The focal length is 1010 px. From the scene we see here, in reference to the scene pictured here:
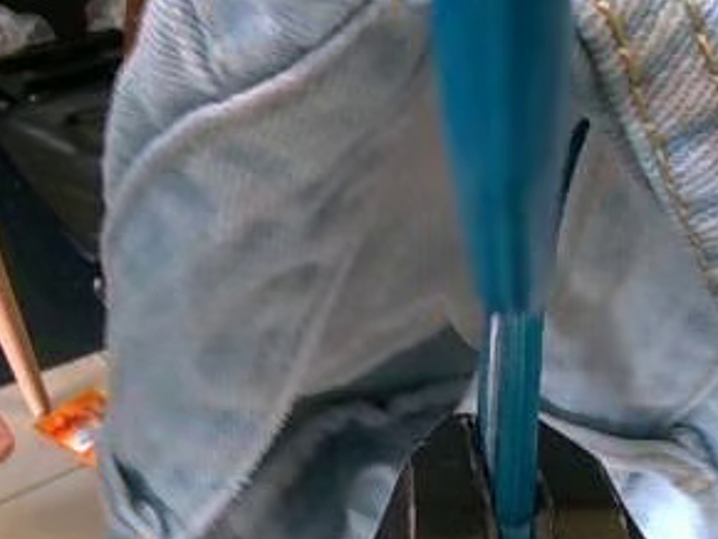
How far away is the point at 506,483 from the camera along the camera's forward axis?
8.1 cm

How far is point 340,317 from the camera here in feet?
0.471

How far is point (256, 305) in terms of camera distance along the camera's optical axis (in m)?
0.141

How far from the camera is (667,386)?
13.9 cm

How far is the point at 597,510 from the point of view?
0.258ft

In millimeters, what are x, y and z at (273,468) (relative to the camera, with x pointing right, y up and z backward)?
(-13, -31, -152)

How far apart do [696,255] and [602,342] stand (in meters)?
0.037

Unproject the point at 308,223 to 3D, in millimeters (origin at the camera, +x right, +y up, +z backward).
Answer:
(-6, 6, -129)

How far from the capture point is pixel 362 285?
142 millimetres

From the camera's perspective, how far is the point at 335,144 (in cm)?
11.5

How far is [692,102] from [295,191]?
0.164 ft

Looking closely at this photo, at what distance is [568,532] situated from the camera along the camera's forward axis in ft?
0.252

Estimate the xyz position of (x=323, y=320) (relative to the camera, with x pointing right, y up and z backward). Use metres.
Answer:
(-0.005, -0.007, -0.143)

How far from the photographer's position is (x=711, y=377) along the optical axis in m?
0.132
